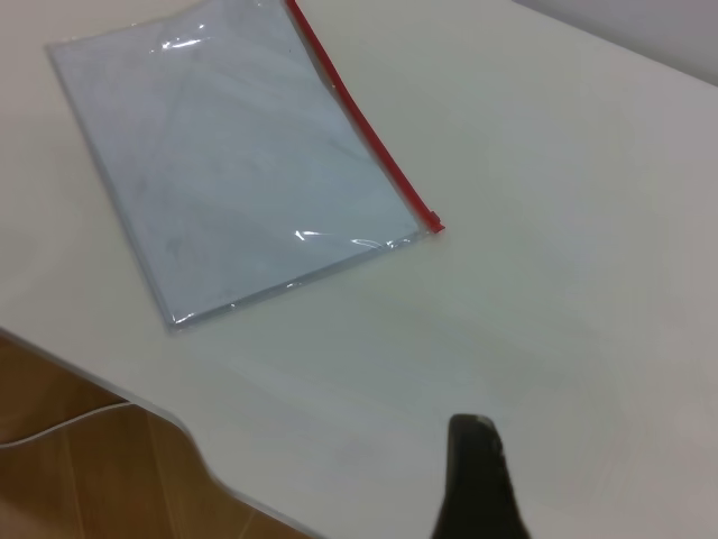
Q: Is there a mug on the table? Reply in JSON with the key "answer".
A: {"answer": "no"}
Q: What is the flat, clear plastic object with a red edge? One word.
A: Bag
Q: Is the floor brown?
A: Yes, the floor is brown.
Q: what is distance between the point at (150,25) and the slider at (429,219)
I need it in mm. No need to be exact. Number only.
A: 328
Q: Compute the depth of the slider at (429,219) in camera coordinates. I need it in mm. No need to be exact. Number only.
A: 580
